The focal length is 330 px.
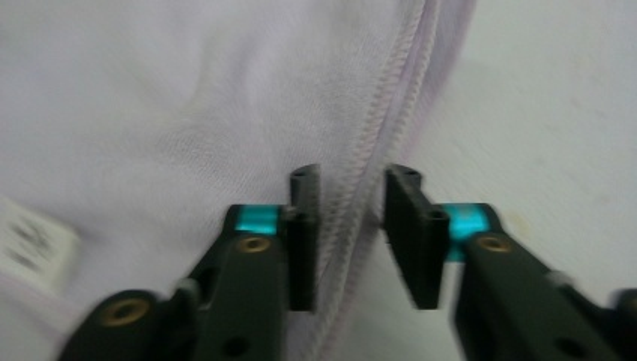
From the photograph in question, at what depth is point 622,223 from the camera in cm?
12.6

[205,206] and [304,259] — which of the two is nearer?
[304,259]

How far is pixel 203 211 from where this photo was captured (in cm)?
14.4

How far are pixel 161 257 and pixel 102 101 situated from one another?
11.2 centimetres

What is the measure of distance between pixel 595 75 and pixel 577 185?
0.071 metres

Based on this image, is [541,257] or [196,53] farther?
[196,53]

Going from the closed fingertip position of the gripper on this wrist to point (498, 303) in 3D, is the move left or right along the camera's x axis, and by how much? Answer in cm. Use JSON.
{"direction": "right", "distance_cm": 2.1}

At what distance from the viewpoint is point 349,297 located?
9.9 cm

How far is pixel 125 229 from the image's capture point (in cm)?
14.6

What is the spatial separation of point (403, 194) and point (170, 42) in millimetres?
184

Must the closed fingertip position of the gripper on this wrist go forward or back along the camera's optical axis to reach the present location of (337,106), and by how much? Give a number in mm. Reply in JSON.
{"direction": "forward", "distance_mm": 54}

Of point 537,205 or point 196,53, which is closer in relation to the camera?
point 537,205

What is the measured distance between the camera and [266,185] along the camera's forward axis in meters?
0.150

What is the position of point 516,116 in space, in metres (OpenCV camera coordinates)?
(0.095, -0.031, 0.156)

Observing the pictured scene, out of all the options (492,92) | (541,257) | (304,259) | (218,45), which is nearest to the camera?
(304,259)

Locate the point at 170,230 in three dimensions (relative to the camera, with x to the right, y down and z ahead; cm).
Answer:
(-6.4, 2.2, 14.1)

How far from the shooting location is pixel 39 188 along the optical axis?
161 millimetres

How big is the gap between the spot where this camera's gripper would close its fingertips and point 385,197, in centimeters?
1.4

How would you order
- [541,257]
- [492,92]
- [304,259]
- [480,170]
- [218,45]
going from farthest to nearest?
[218,45]
[492,92]
[480,170]
[541,257]
[304,259]

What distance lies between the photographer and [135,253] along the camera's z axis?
0.135 meters

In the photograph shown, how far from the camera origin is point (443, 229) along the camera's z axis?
0.241 feet

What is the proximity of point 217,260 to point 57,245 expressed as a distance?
0.390 ft

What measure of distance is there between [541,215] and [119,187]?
0.189 meters

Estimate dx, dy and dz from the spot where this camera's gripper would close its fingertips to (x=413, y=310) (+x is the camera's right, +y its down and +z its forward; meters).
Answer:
(0.025, 0.040, 0.004)

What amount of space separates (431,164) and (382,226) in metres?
0.050

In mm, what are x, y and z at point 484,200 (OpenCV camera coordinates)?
(69, 9, 135)

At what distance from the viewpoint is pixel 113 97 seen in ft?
0.615
